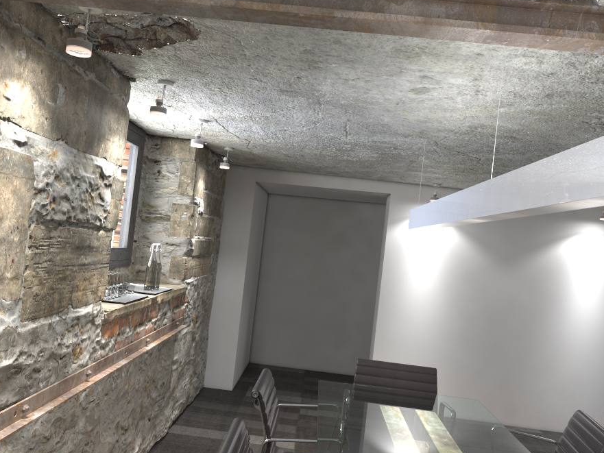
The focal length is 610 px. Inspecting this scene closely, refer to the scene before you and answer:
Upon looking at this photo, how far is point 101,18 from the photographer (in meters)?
2.04

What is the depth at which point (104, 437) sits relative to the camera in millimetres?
3023

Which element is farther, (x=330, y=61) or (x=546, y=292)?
(x=546, y=292)

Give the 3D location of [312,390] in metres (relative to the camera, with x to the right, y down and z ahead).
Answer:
(0.11, 1.66, 6.14)

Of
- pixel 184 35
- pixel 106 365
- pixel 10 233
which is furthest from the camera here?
pixel 106 365

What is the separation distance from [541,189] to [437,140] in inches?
84.0

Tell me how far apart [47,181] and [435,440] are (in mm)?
1873

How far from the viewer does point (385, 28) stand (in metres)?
1.58

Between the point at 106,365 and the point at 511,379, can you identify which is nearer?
the point at 106,365

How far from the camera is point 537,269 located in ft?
18.8

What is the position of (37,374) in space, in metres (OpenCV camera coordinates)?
(-0.96, 0.53, 2.17)

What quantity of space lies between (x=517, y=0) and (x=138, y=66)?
1.62 m

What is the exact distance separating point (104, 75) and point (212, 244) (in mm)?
2990

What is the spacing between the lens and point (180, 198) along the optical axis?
448cm

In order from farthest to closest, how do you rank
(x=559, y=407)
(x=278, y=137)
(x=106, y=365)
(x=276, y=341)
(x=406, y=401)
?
1. (x=276, y=341)
2. (x=559, y=407)
3. (x=278, y=137)
4. (x=406, y=401)
5. (x=106, y=365)

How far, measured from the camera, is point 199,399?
5333 mm

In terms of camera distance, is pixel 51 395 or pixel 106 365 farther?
pixel 106 365

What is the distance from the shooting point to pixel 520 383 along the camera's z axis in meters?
5.69

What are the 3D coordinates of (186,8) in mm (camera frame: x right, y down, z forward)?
(-301, -570, 1588)

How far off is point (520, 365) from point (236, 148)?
10.9ft

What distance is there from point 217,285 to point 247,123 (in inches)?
101

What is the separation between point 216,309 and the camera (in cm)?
580

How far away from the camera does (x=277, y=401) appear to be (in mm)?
2998
